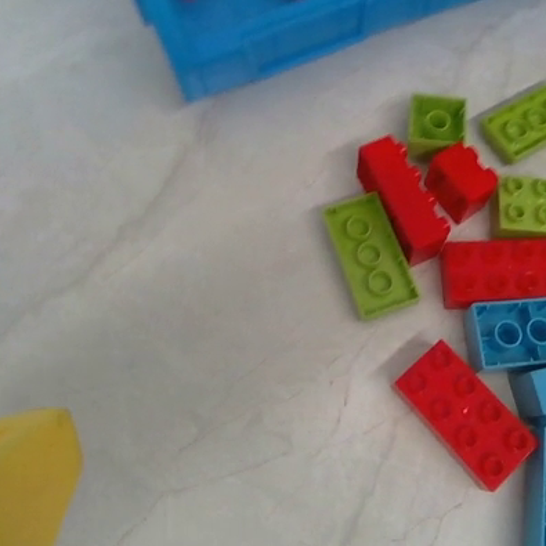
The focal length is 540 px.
Only counting the approach direction, the red brick at (x=466, y=412) is forward of the fingertip plane by 0.118 m.
Measured left/right from the fingertips, the red brick at (x=466, y=412) sits 0.055 m to the right.
